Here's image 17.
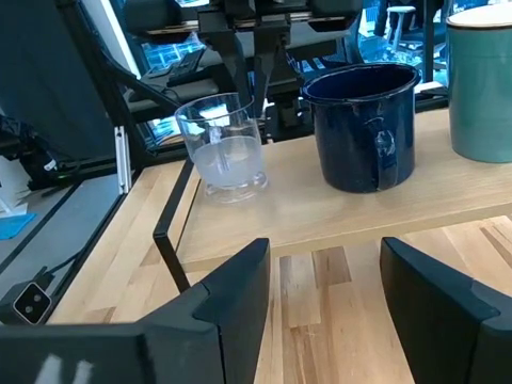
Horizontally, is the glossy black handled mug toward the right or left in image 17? right
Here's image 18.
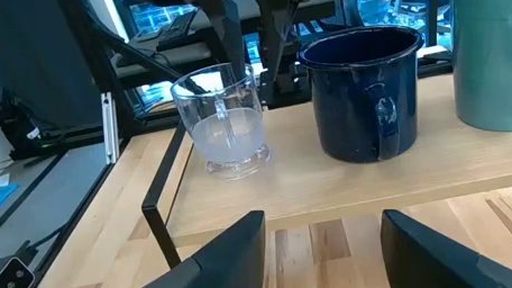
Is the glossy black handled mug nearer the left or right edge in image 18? right
